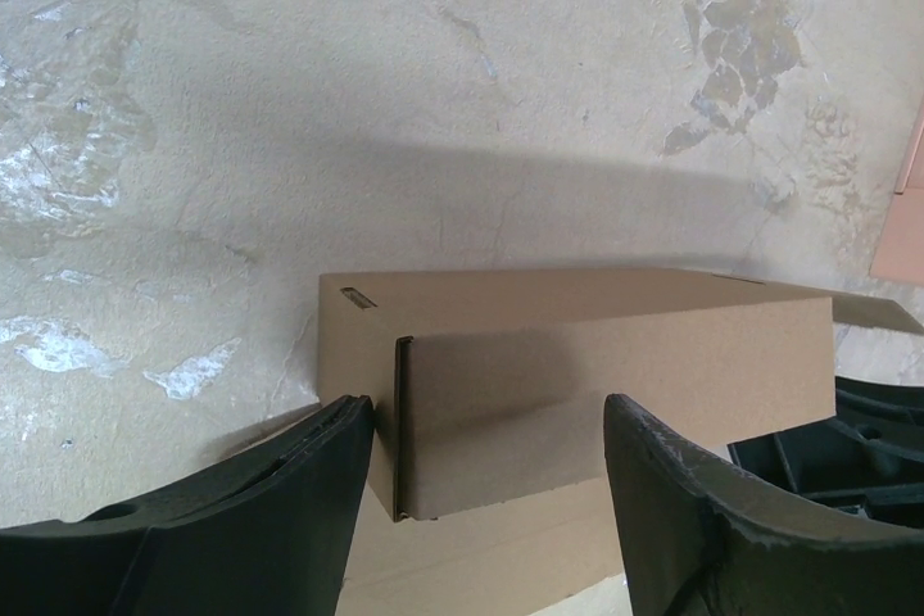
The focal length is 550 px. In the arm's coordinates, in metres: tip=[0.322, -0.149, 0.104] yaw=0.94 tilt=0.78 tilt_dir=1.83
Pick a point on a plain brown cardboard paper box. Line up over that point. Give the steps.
Plain brown cardboard paper box: at (489, 356)
Going straight down, the gripper lands at: (486, 406)
Gap right in the image ≈ -0.001 m
Gap up in the image ≈ 0.015 m
Image right, in the arm's axes = (cos(yaw), sin(yaw)) = (cos(0.94), sin(0.94)) = (0.590, 0.808)
Image up, in the arm's axes = (-sin(yaw), cos(yaw)) = (-0.808, 0.590)
Move = gap right × image right + gap up × image up = -0.001 × (0.590, 0.808) + 0.015 × (-0.808, 0.590) = (-0.013, 0.008) m
Goal = tip + move = (0.322, -0.149) + (-0.013, 0.008) = (0.309, -0.141) m
Distance to move = √((-0.013)² + 0.008²) = 0.015 m
Lined up already (within 0.02 m)? 0.015 < 0.02, so yes
